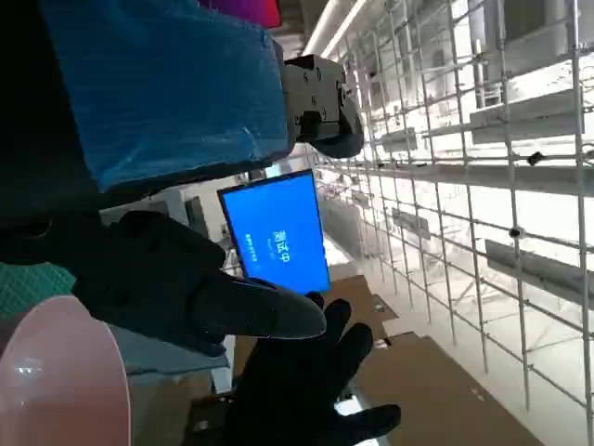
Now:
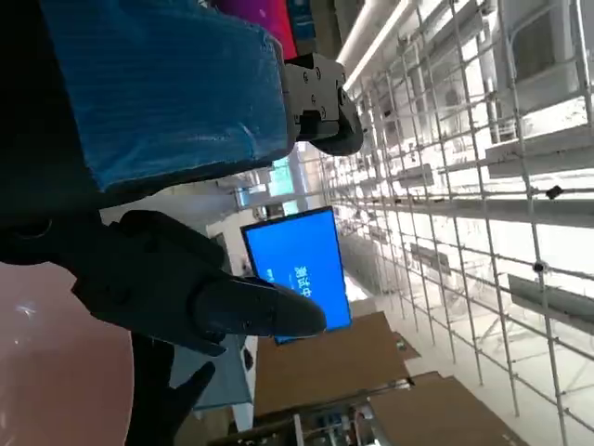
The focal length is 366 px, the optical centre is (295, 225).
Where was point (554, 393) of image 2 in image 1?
[521, 350]
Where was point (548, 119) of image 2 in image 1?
[533, 83]
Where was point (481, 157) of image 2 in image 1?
[465, 121]
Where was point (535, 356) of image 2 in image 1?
[506, 317]
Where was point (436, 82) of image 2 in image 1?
[424, 41]
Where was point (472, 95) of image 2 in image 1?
[460, 56]
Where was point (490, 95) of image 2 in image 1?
[477, 56]
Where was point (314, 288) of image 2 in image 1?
[293, 253]
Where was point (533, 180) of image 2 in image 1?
[515, 146]
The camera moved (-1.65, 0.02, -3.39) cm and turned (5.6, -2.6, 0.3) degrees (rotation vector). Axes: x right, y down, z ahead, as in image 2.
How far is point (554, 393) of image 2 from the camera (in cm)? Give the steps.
Match in image 1: (521, 350)
Lens distortion: small
With the camera's turn undone = (521, 350) rotated by (-5.6, 2.6, -0.3) degrees = (555, 395)
Disparity in y = 395 - 393 = 2 px, too small to triangulate
Depth ≈ 295.1 cm
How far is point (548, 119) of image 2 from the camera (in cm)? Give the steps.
Match in image 1: (533, 83)
Lens distortion: small
With the camera's turn undone = (533, 83) rotated by (-5.6, 2.6, -0.3) degrees = (548, 118)
Disparity in y = 118 - 119 = -1 px, too small to triangulate
Depth ≈ 255.9 cm
